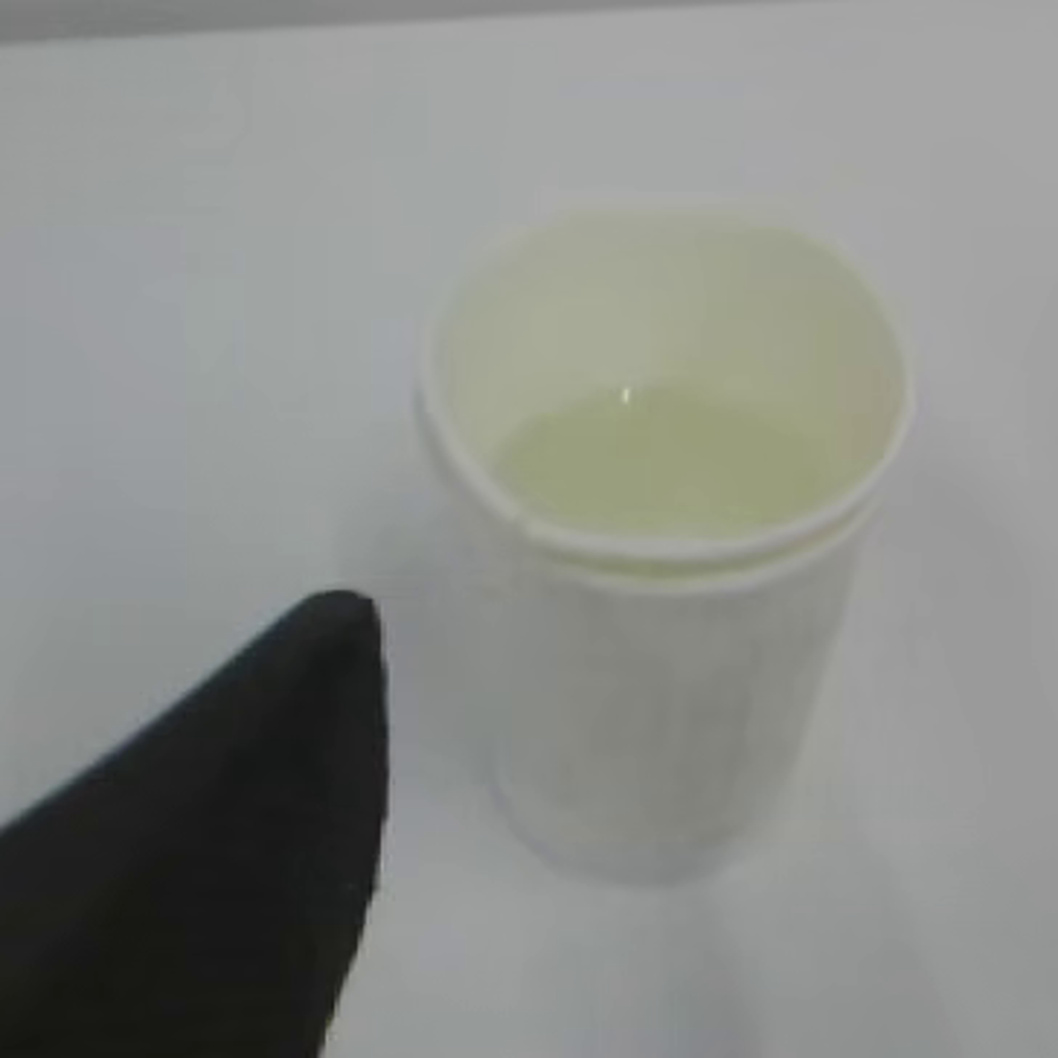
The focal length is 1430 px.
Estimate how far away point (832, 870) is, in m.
0.240
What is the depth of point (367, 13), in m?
0.477
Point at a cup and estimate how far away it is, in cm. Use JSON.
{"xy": [669, 393], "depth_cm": 24.0}
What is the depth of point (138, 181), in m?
0.380
